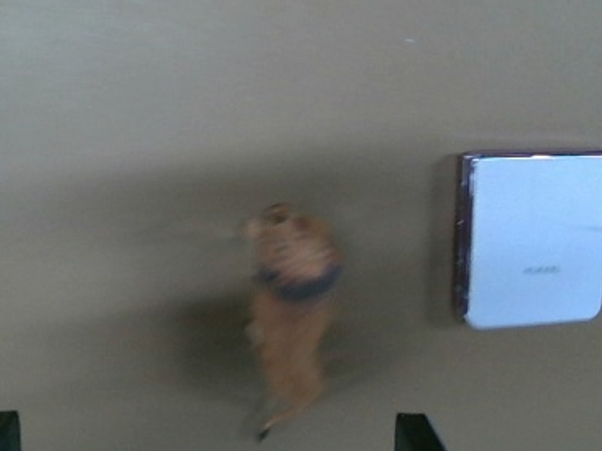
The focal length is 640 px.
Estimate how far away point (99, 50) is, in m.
0.29
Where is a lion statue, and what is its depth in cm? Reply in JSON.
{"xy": [284, 315], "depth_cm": 28.8}
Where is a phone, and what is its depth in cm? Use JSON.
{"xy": [533, 238], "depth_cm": 31.4}
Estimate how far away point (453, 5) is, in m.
0.30
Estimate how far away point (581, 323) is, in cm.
34.1
